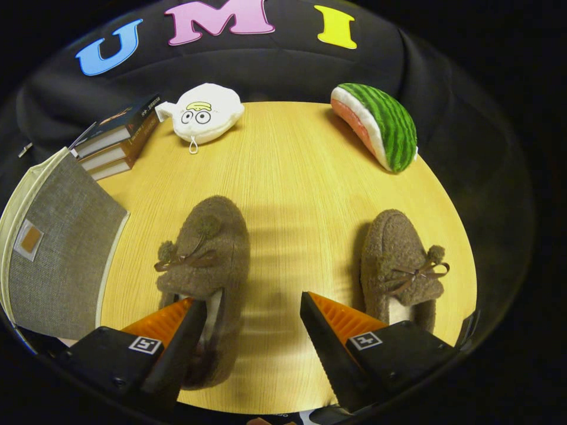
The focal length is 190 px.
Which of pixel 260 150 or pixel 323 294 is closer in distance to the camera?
pixel 323 294

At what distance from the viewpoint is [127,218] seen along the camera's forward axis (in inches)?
9.91

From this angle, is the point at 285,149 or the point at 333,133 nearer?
the point at 285,149

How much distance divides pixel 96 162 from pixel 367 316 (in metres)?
0.521

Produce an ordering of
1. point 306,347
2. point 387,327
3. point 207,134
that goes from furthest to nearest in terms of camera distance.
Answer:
point 207,134 → point 306,347 → point 387,327

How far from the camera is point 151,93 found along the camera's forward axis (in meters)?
0.456

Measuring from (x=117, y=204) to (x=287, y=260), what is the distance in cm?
27.8

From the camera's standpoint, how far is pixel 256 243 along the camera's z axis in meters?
0.236

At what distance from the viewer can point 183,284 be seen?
11.8cm

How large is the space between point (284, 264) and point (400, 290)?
0.443 feet

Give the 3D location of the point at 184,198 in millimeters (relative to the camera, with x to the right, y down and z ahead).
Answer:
(-157, -28, 280)

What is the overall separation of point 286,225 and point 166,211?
188 mm

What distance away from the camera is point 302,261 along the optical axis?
22.3 cm

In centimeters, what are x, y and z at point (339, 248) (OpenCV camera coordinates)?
(7.3, 5.1, 23.6)

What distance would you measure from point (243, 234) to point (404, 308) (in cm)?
18.0

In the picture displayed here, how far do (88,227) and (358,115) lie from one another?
50.2 cm

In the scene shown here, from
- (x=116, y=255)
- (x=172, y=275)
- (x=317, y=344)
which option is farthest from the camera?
(x=116, y=255)

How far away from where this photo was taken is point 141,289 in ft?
0.608

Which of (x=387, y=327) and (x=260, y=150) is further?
(x=260, y=150)

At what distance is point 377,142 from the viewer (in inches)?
12.30

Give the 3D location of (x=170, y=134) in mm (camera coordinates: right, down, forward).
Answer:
(-290, -247, 415)

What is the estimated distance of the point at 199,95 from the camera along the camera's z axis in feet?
1.037

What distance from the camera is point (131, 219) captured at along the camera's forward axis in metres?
0.253
